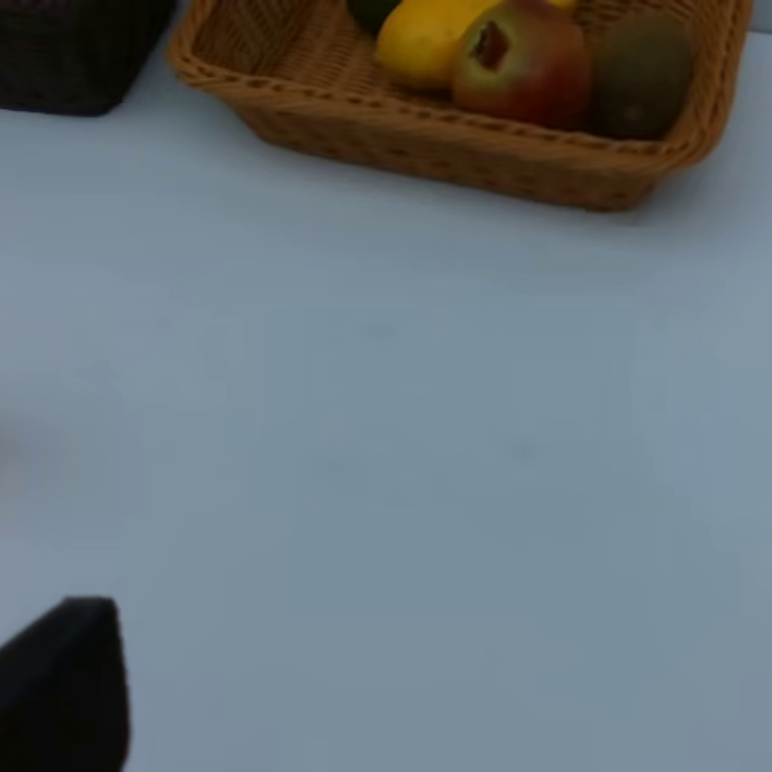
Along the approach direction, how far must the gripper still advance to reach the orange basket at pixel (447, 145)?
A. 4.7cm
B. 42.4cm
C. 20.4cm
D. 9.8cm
B
